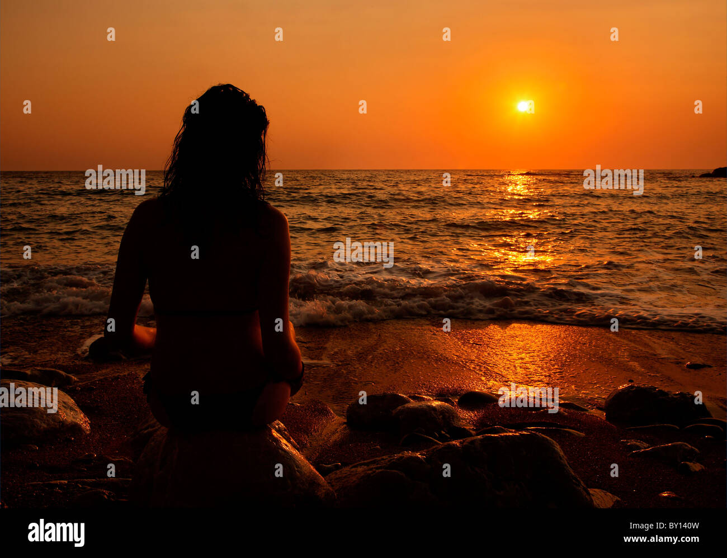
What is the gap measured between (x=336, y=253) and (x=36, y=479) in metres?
10.0

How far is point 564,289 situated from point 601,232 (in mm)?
9178

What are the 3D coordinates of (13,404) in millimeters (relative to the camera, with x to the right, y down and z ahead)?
(-2526, 905, 3633)

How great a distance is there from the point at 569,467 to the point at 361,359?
338cm

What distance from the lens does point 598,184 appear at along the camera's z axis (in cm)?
3981

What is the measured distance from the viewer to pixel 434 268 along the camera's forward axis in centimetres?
1081

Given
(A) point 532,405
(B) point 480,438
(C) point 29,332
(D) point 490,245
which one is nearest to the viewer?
(B) point 480,438

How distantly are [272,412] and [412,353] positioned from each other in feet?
13.0

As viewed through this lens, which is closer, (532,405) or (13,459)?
(13,459)

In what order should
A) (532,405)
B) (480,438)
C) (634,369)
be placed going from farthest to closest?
(634,369)
(532,405)
(480,438)

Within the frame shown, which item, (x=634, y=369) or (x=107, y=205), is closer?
(x=634, y=369)

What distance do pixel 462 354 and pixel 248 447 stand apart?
412cm

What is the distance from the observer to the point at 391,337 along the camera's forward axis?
6.64 meters

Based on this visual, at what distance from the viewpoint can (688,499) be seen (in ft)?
9.71

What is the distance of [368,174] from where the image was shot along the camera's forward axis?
221ft

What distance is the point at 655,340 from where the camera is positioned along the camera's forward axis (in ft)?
21.0

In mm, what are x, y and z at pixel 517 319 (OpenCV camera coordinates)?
(2327, 615, 7637)

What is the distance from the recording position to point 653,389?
4.19 meters

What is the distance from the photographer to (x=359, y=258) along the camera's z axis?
12477 mm

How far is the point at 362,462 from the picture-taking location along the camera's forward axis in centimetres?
284

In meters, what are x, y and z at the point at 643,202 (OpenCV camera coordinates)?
(14.84, -4.04, 26.66)

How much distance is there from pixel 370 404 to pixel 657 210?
934 inches

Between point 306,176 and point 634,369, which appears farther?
point 306,176
